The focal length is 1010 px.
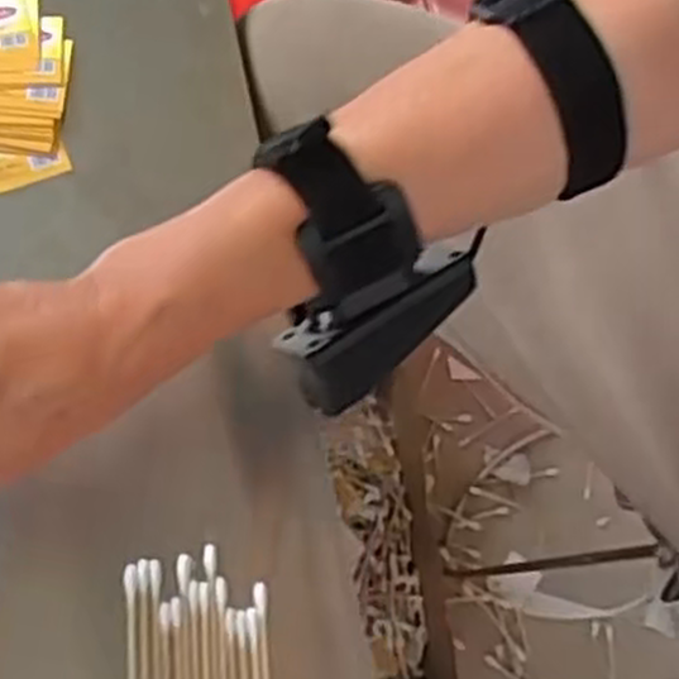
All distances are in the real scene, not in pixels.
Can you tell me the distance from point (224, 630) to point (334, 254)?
17.7 cm

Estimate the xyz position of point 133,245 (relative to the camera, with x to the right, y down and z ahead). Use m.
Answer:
(-0.065, -0.029, 0.311)

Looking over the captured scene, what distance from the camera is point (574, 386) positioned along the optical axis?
474 millimetres

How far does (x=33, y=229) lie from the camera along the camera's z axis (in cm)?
44.1

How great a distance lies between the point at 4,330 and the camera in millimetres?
288

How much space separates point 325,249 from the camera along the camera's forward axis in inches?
12.08

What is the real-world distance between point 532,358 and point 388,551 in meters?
0.426

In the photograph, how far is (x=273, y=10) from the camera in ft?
1.627

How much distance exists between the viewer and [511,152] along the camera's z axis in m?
0.319

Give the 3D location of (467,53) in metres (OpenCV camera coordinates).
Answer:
(0.039, -0.089, 0.314)

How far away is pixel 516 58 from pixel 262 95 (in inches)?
7.76

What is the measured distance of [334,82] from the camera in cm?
48.0

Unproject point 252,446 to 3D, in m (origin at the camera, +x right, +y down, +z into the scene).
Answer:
(-0.044, 0.051, 0.505)

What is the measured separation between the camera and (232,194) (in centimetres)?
30.9

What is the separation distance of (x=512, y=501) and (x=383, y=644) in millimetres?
171

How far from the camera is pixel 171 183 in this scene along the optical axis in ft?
1.518
